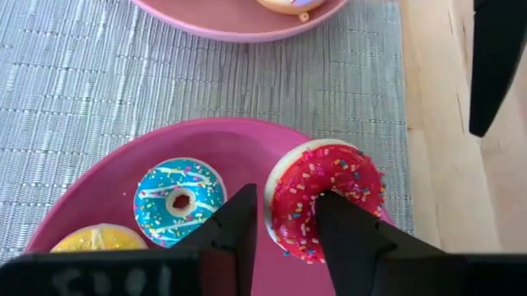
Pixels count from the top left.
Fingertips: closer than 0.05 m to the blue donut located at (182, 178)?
No

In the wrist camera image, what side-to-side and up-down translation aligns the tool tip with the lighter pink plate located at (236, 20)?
Left: 0.031 m; up: 0.077 m

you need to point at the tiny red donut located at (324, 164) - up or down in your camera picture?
Up

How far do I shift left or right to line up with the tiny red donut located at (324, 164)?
Right: 0.011 m

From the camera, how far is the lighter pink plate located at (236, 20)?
0.187 m

